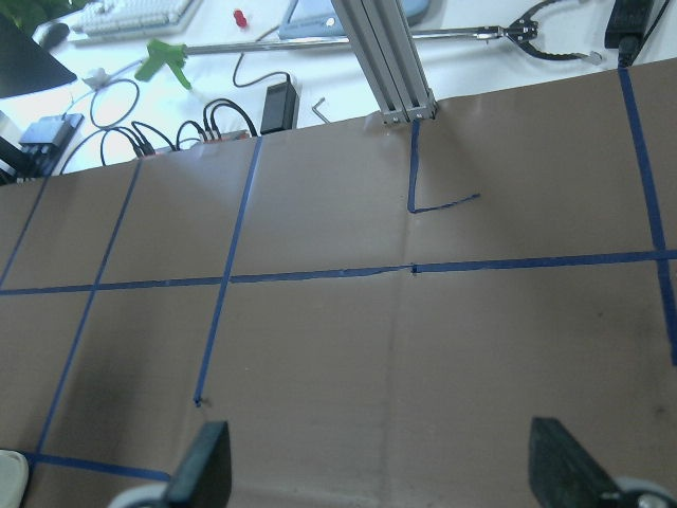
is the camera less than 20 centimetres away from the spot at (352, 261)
nope
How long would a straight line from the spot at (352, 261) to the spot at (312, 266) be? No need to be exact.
5 centimetres
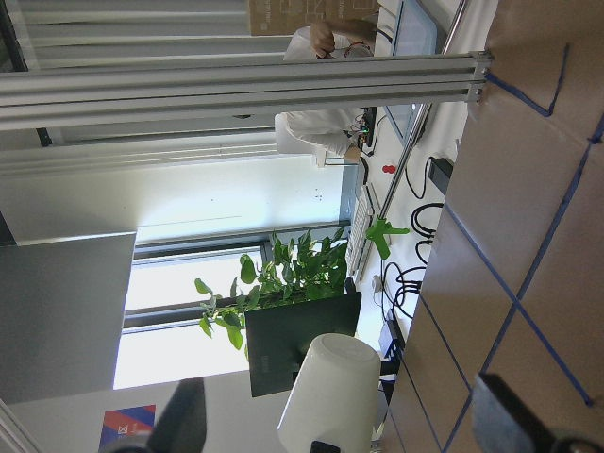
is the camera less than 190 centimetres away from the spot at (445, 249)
yep
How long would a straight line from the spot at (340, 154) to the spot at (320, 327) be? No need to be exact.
88 centimetres
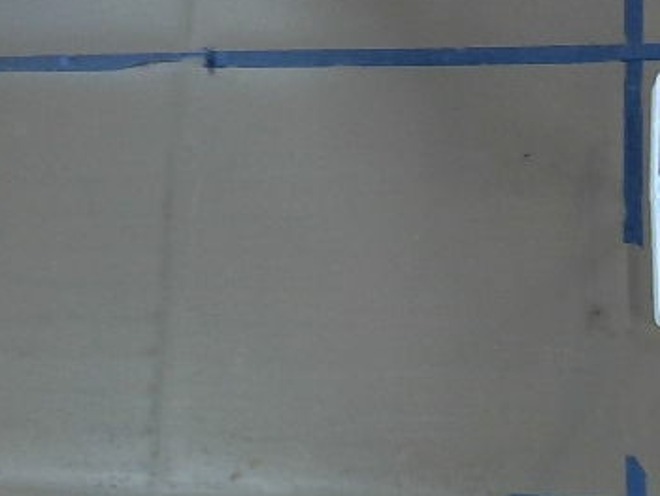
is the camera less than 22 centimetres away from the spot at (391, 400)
nope
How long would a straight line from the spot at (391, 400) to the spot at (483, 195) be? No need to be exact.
12 centimetres
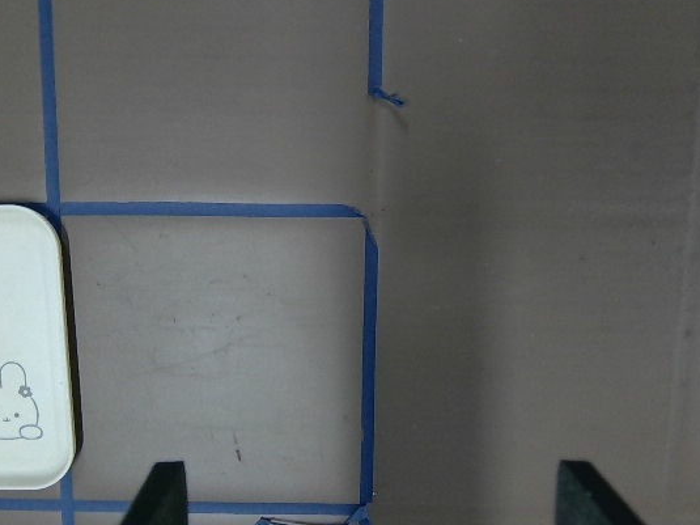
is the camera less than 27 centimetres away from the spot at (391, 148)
nope
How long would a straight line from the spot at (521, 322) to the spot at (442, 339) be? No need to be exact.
6 centimetres
